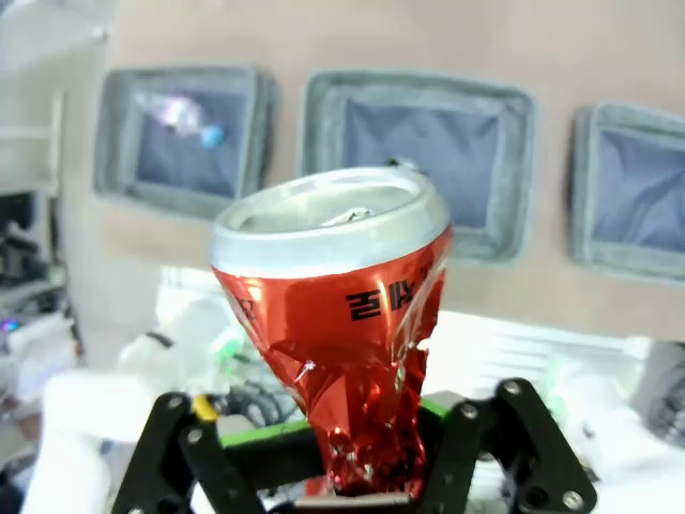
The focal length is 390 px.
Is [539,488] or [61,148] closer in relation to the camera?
[539,488]

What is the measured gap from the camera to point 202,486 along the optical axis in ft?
0.267

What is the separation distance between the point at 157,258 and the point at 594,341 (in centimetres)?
83.4

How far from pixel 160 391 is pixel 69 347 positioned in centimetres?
207.4

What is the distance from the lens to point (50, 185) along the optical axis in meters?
1.746

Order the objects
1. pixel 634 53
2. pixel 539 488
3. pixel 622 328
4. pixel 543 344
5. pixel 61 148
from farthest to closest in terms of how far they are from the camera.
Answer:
pixel 61 148
pixel 543 344
pixel 622 328
pixel 634 53
pixel 539 488

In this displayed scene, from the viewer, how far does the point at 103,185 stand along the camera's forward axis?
1.854 feet

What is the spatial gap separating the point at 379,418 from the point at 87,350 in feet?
8.252

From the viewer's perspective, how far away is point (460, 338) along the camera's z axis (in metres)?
0.713

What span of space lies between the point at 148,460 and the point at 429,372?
0.709m

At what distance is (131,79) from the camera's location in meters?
0.538

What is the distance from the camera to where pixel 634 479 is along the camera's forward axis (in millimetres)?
353

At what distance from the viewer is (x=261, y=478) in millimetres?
103

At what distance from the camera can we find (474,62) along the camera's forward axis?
1.515ft

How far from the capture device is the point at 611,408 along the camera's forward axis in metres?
0.519

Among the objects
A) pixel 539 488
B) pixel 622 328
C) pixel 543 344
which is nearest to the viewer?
pixel 539 488

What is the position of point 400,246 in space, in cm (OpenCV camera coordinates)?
(1.3, -0.4, 8.5)

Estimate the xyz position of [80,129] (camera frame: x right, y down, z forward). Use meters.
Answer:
(-1.357, -0.723, 1.647)

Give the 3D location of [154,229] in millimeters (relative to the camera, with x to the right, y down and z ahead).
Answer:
(-324, -65, 634)

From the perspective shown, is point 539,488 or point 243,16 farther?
point 243,16

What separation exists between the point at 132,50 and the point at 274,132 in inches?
13.47
